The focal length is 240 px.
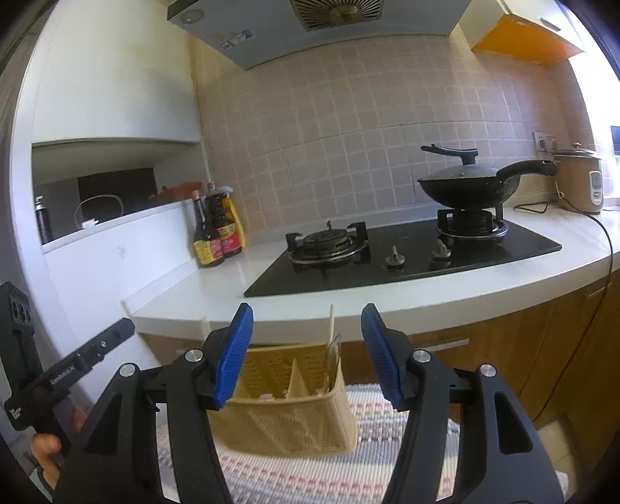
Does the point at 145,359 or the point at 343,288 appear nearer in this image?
the point at 343,288

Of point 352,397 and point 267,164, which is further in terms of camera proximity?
point 267,164

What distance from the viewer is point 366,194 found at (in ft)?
2.78

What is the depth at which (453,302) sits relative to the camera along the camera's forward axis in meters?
0.30

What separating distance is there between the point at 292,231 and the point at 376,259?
0.49m

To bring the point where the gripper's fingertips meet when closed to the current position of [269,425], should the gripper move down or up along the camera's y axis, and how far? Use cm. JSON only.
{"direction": "down", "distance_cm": 13.7}

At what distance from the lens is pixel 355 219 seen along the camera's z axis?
0.87 metres

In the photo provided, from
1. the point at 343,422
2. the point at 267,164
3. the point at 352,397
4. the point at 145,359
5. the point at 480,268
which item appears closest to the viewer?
the point at 343,422

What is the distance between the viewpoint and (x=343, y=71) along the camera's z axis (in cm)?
70.5

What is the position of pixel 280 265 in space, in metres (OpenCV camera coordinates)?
(-0.073, 0.034, 0.616)

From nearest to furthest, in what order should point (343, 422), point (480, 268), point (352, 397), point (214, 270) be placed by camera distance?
point (343, 422)
point (352, 397)
point (480, 268)
point (214, 270)

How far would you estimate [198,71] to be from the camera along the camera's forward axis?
79.1 cm

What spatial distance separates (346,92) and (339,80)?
0.198ft

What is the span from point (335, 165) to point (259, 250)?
42.0 centimetres

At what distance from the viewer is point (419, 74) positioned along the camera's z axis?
2.114 ft

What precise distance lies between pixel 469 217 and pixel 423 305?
0.37 m

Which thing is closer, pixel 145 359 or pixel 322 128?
pixel 145 359

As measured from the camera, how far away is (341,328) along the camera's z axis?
347 mm

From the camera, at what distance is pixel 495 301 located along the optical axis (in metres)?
0.28

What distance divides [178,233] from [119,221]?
0.25 m

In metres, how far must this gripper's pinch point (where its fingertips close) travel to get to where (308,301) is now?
0.28

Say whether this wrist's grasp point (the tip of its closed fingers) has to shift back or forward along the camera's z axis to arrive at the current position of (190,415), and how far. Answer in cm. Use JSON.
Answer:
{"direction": "back", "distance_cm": 8.0}

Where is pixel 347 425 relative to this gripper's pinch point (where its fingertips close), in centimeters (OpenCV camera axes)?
(4.0, 14.7, 7.2)

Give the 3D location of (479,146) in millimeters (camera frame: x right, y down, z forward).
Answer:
(663, -411, 682)

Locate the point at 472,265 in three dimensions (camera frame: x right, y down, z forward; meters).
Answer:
(0.302, 0.025, 0.363)

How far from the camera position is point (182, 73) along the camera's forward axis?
0.72 meters

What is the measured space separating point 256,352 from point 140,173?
1.11 meters
